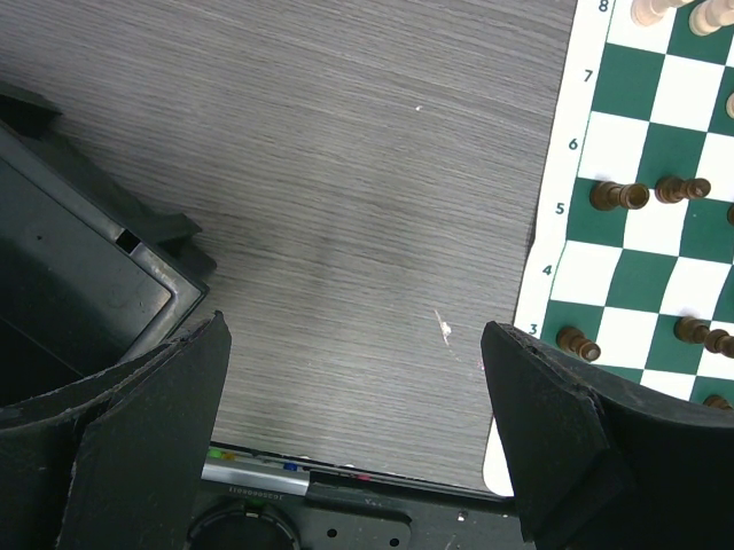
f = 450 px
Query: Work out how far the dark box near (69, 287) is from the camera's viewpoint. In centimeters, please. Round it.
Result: around 24 cm
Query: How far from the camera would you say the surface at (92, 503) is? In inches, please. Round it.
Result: around 3 in
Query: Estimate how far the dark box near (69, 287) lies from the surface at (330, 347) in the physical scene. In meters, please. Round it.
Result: around 0.15 m
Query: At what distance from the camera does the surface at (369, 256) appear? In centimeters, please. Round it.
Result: around 26 cm
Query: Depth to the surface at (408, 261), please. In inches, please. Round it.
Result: around 10 in
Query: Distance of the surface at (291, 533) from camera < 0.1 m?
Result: nope
